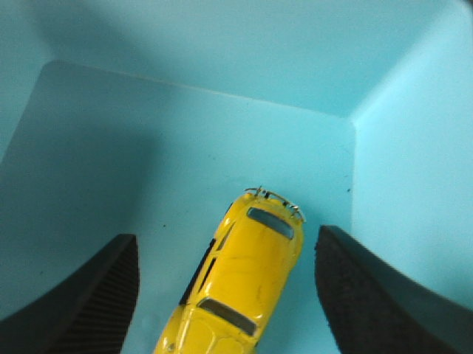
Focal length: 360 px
What lateral and vertical jog brings the TCP onto the line toward the yellow beetle located at x=247, y=273?
0.7 centimeters to the right, 4.7 centimeters down

What lateral and vertical jog brings the TCP onto the line toward the blue box located at x=171, y=133?
4.1 centimeters to the left, 0.6 centimeters up

How far should I advance the hand so its fingertips are level with the yellow beetle located at x=247, y=273?
5.6 centimeters

How much farther forward along the gripper's axis is the blue box located at x=171, y=133 than the fingertips?
13.3 centimeters

